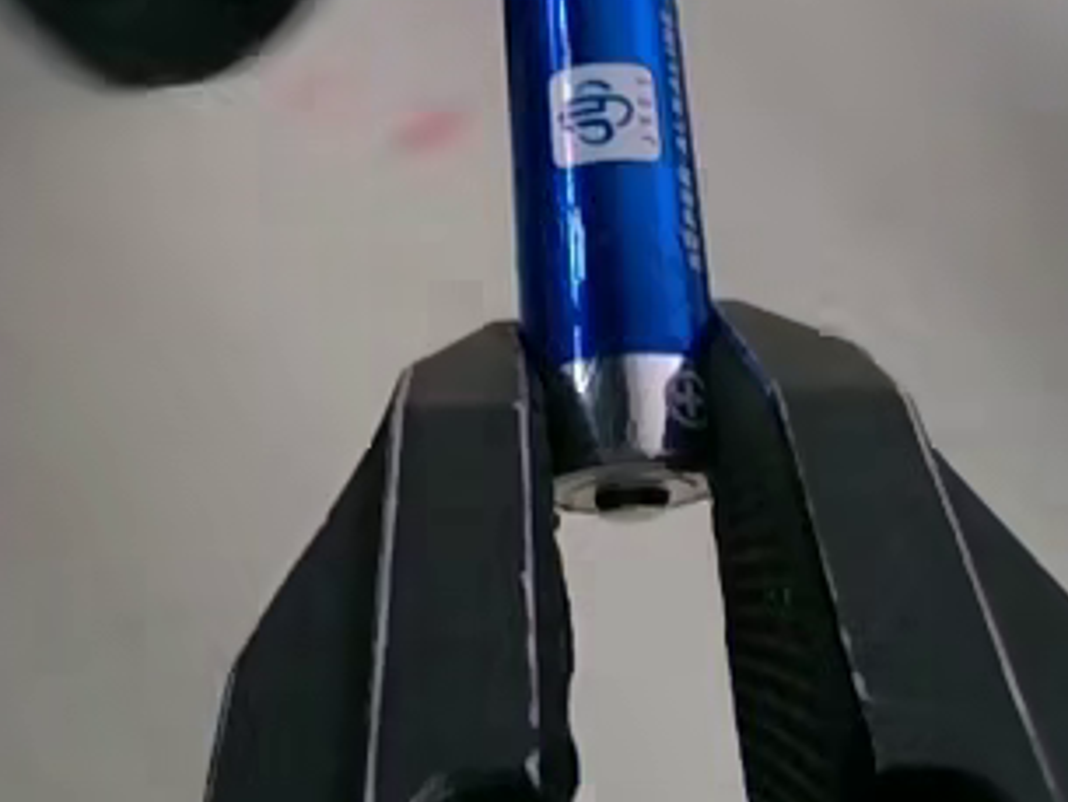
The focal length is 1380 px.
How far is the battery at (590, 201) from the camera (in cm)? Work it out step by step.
Actual span ≈ 1.3 cm
Endpoints: (517, 207), (698, 193)
Span in pixels = sqrt((698 - 517)^2 + (207 - 193)^2) = 182 px
Distance from the camera = focal length * actual span / span in pixels = 1380 * 1.3 / 182 = 9.9 cm
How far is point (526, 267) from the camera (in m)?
0.10
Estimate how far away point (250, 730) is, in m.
0.06
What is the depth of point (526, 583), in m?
0.07
